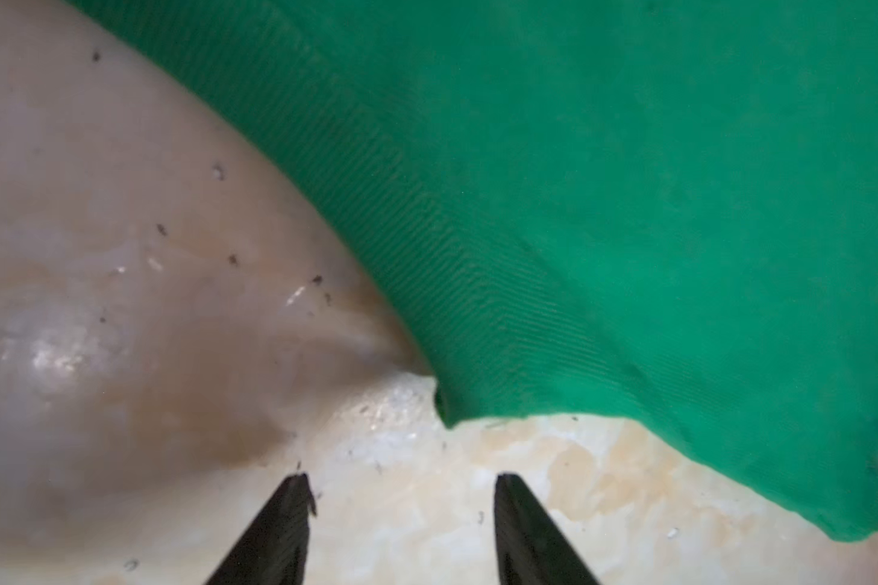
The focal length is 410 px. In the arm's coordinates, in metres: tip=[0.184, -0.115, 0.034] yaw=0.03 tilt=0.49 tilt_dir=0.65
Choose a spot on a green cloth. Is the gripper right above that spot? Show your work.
Green cloth: pixel (624, 130)
Spot straight below the gripper: (359, 442)
Error right in the picture: about 0.077 m
Error up in the picture: about 0.082 m
Picture right, in the arm's axes = (cos(yaw), sin(yaw)) = (cos(0.03), sin(0.03)) = (1.000, 0.030)
Picture up, in the arm's axes = (-sin(yaw), cos(yaw)) = (-0.030, 1.000)
Move = error right * picture right + error up * picture up = 0.077 * (1.000, 0.030) + 0.082 * (-0.030, 1.000) = (0.075, 0.084) m
Goal = tip + move = (0.184, -0.115) + (0.075, 0.084) = (0.259, -0.031) m
Distance to move = sqrt(0.075^2 + 0.084^2) = 0.113 m
Lined up (within 0.02 m)? 0.113 >= 0.02, so no
